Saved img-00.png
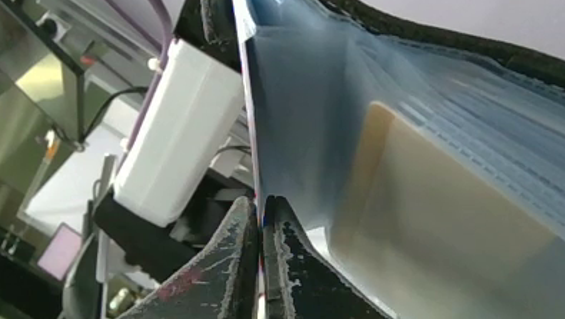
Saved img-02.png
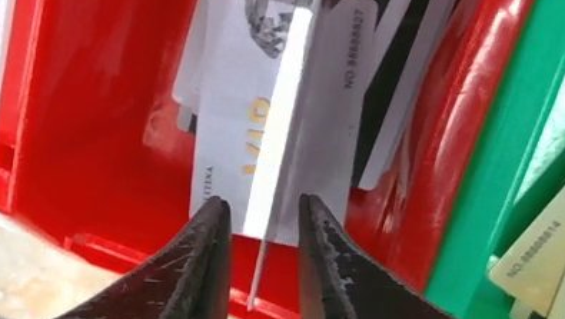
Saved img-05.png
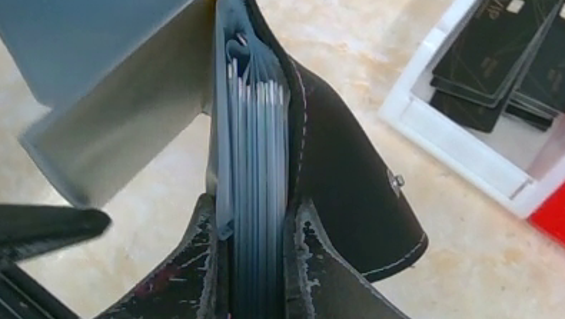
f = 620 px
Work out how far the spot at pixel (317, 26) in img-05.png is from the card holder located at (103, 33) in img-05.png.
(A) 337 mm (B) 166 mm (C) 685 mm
A

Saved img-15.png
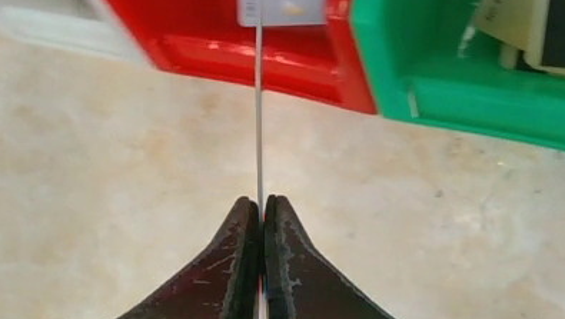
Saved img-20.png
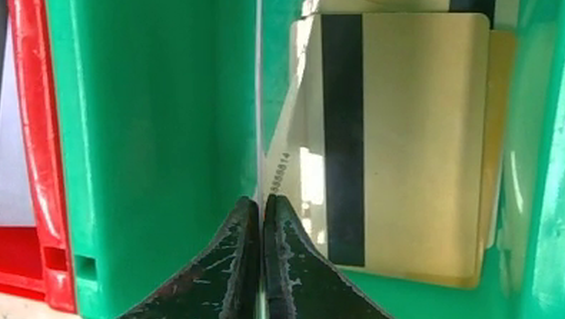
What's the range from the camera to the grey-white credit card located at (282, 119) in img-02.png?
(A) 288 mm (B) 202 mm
B

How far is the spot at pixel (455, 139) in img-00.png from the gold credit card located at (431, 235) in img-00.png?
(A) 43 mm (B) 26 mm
B

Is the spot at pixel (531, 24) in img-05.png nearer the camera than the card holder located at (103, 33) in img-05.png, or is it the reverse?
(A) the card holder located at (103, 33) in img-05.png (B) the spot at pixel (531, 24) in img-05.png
A

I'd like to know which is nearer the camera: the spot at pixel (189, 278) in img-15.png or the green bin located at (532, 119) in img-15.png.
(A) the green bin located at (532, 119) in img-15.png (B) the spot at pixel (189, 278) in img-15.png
B

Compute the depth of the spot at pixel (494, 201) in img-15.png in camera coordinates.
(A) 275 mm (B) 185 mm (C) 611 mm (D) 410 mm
A

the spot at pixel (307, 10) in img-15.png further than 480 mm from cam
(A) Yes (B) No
B

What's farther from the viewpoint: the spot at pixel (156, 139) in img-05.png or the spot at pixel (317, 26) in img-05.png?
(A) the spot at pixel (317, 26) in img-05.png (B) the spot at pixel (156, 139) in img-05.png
A

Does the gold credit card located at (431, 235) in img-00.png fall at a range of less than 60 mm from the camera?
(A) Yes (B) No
B

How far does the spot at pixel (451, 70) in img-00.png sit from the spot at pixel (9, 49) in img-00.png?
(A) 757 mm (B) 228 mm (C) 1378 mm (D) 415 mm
A

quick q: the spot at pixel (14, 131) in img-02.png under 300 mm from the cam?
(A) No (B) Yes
B

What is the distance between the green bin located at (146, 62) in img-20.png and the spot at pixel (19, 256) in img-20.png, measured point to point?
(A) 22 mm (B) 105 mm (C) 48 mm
B

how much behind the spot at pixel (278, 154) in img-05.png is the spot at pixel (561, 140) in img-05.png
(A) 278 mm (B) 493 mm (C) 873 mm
A

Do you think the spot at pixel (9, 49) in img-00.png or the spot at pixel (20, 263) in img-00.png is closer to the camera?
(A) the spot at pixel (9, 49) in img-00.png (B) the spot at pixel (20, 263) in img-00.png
A

